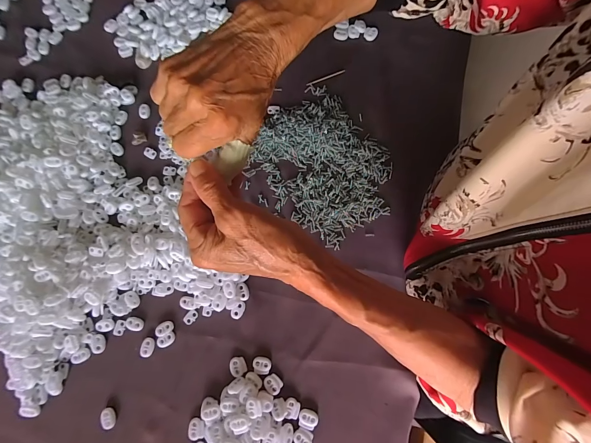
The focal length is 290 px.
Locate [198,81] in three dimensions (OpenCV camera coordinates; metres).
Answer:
(-0.065, -0.093, 0.196)

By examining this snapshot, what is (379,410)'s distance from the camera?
13.62 inches

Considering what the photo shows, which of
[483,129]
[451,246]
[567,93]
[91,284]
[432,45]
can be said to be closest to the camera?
[567,93]

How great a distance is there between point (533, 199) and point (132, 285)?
435mm

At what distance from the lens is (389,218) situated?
0.397 metres

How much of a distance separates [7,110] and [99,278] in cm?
30.4

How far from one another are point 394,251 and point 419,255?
2.00 inches

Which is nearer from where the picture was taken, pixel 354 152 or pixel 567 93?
pixel 567 93

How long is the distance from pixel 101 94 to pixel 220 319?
14.61 inches

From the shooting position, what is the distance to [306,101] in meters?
0.442

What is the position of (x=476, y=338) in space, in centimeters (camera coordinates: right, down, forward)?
(15.9, 10.3, 25.9)

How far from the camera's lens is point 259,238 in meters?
0.204

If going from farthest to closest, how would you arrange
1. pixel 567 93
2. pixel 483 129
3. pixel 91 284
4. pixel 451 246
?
pixel 91 284 > pixel 451 246 > pixel 483 129 > pixel 567 93

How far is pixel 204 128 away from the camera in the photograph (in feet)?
0.668

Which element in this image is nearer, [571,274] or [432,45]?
[571,274]

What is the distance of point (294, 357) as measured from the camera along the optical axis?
36.2cm

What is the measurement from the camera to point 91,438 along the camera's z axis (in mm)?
346

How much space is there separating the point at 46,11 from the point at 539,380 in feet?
2.583

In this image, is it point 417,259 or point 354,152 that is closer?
point 417,259

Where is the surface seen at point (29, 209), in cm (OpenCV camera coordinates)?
(-34.5, -1.6, 38.1)

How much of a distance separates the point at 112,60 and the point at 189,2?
15.4 centimetres

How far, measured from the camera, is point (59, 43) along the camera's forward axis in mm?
478

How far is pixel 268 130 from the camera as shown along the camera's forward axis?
0.421 m
